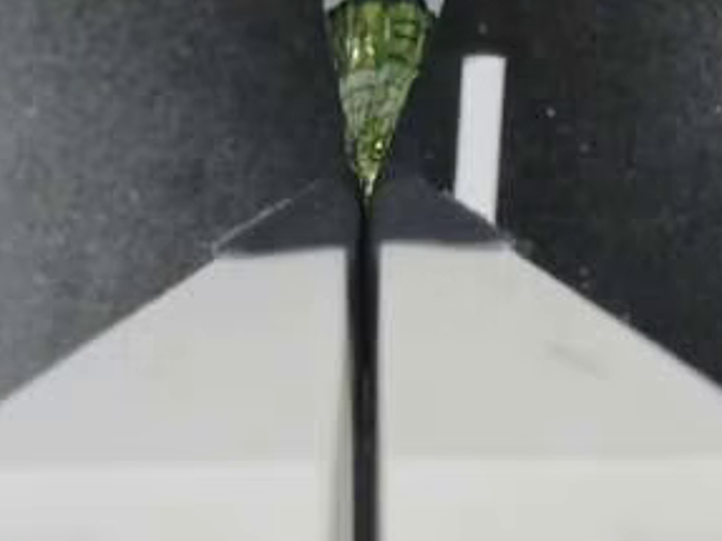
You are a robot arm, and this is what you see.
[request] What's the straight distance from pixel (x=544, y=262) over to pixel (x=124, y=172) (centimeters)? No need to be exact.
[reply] The distance is about 10 cm.
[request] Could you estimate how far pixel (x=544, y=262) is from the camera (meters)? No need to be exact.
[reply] Depth: 0.36 m.
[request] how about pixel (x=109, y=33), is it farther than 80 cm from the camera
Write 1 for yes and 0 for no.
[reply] 0
